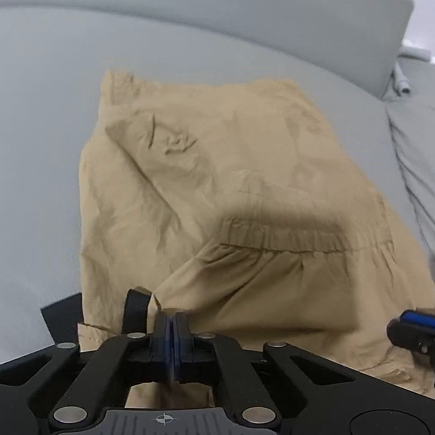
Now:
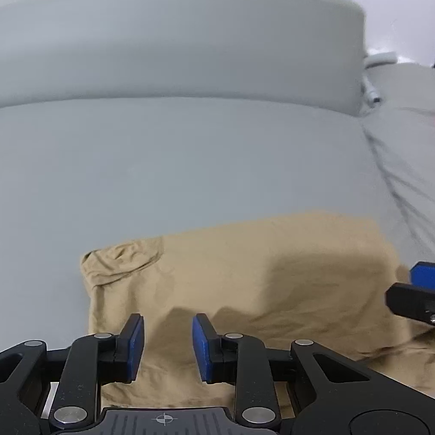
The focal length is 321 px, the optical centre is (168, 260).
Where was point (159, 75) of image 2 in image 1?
[180, 2]
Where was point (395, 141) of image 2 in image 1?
[418, 137]
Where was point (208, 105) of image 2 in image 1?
[230, 43]
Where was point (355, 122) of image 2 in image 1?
[379, 105]
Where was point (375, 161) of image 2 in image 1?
[394, 150]
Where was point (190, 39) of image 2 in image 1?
out of view
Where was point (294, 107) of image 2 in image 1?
[319, 69]
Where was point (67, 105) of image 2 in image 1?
[72, 12]
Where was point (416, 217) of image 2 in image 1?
[427, 220]
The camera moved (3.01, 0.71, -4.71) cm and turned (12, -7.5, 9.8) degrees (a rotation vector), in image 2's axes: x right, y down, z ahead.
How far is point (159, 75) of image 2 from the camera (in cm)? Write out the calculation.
Same point in image 1: (180, 2)
Lens distortion: too large to triangulate
Estimated depth ≈ 54.9 cm
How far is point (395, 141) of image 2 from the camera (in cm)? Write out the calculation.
Same point in image 1: (418, 137)
Lens distortion: too large to triangulate
Estimated depth ≈ 35.5 cm
